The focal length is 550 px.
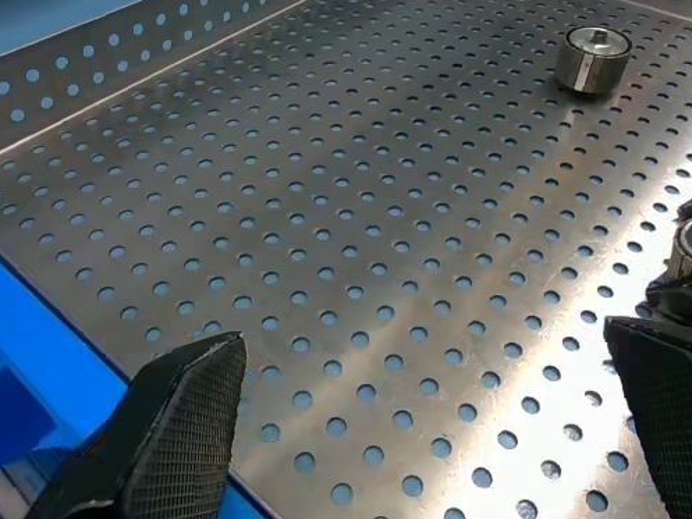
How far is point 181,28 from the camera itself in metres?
0.339

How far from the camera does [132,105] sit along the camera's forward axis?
302mm

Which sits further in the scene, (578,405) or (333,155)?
(333,155)

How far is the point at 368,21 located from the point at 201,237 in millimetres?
203

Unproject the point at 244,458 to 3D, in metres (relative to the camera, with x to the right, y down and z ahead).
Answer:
(-0.032, 0.063, 0.173)

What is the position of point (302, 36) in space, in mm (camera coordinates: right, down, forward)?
(-27, -139, 346)

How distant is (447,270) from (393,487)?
0.090m

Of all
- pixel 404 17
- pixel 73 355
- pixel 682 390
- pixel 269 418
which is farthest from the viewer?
pixel 404 17

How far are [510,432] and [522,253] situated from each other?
79 millimetres

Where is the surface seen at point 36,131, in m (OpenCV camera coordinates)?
(-0.163, -0.068, 0.298)

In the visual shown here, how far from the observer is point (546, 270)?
218mm

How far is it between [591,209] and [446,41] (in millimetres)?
159

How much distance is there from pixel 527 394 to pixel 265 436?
88 mm

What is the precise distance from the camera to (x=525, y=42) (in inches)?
13.35

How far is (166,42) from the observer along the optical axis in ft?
1.099

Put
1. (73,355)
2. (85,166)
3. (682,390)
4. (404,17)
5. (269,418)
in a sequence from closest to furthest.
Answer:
(682,390)
(73,355)
(269,418)
(85,166)
(404,17)

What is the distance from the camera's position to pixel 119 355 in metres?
0.203

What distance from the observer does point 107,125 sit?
0.291 meters

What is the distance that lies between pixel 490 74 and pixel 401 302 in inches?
6.83

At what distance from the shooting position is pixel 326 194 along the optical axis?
252 mm

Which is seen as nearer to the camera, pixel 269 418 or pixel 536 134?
pixel 269 418

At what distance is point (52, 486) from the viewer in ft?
0.210

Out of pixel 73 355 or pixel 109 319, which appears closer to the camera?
pixel 73 355
